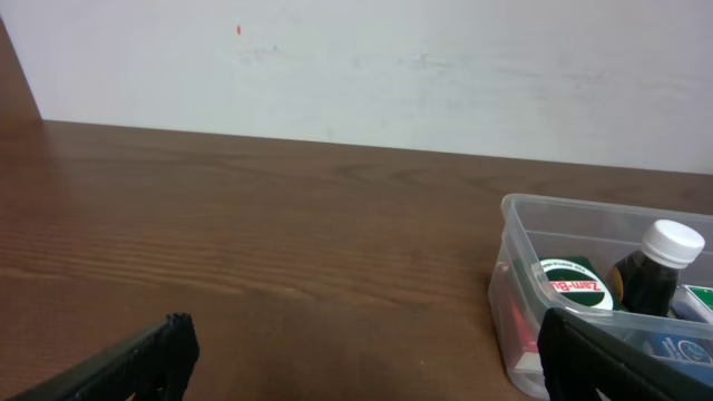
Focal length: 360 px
Prompt: left or right of the gripper, the white cap?
Response: The side of the gripper that the white cap is on is the right.

Prompt: distance gripper fingertips→the container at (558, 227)?
Response: Measured from the fingertips, the container is 10.9 inches away.

Prompt: How far ahead, along the approach direction, is the white cap from the gripper fingers?
Response: Depth-wise, along the approach, the white cap lies in front of the fingers by 5.1 inches.

